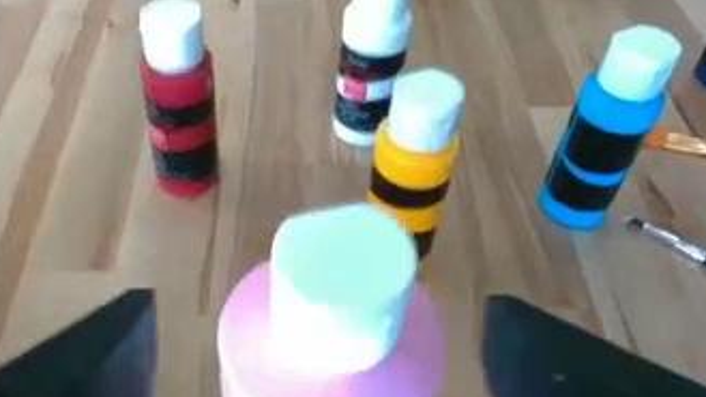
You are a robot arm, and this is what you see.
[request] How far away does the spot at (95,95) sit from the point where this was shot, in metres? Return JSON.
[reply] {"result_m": 0.404}
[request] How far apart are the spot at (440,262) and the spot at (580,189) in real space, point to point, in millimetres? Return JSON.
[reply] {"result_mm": 74}
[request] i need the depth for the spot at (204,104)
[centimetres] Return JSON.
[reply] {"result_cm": 31.9}
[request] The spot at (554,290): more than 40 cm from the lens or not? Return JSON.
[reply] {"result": false}
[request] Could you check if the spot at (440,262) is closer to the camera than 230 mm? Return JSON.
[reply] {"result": false}
